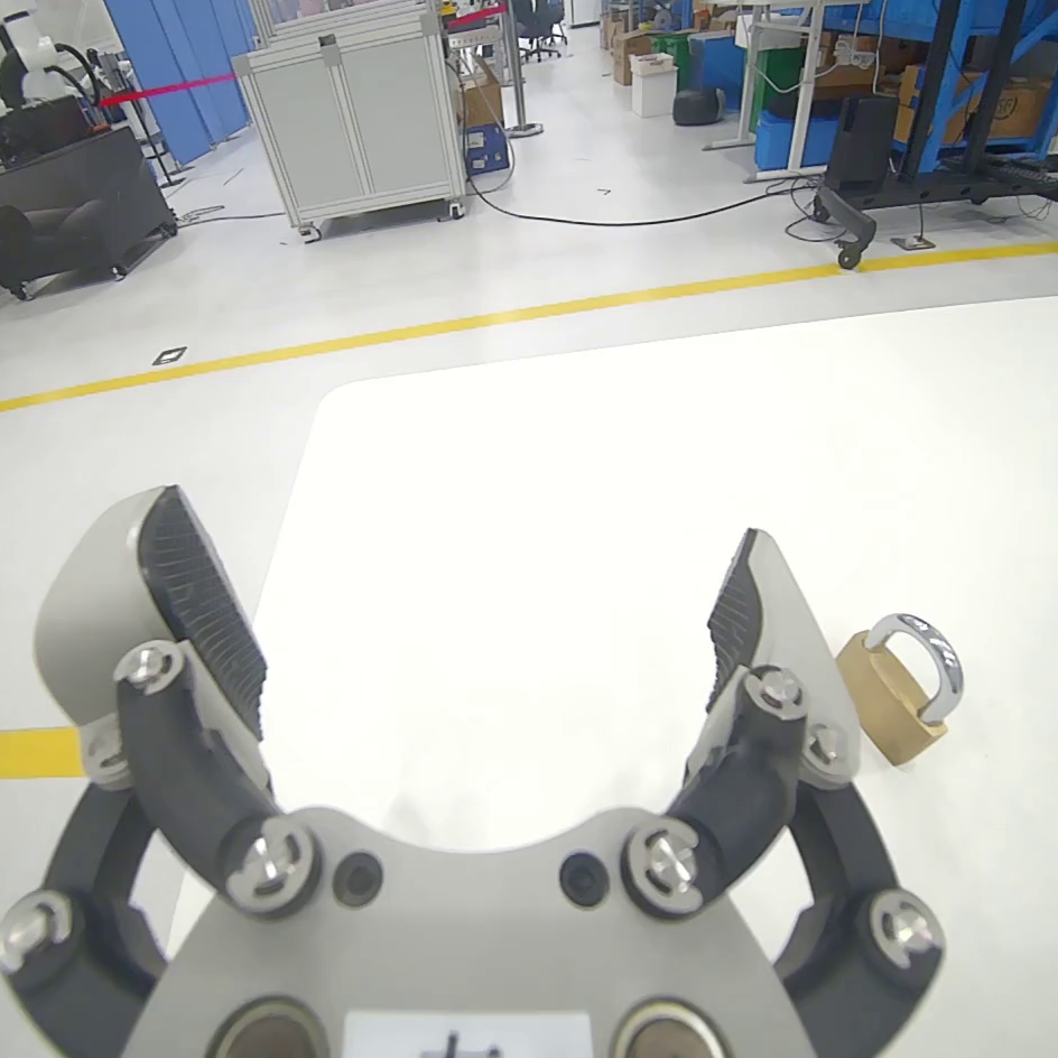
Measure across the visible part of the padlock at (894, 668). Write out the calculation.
Real size ≈ 4.4 cm
Endpoints: (869, 630), (940, 737)
Size in the image = sqrt((940 - 869)^2 + (737 - 630)^2) = 128 px
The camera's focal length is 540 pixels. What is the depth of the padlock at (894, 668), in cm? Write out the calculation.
Distance = focal length * real size / size in the image = 540 * 4.4 / 128 = 18.6 cm
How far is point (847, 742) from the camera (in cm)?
8.1
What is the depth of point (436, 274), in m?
2.351
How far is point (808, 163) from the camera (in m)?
2.616
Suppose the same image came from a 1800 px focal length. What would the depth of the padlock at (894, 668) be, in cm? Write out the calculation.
Distance = focal length * real size / size in the image = 1800 * 4.4 / 128 = 61.9 cm
